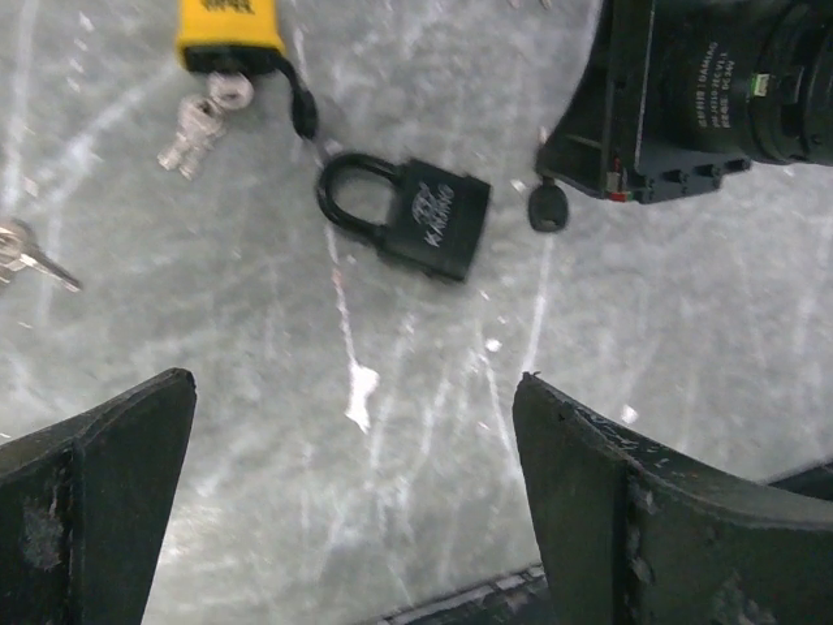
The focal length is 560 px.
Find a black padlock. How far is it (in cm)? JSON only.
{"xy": [428, 233], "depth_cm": 28.6}
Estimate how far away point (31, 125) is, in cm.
25.6
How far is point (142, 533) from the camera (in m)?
0.116
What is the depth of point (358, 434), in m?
0.302
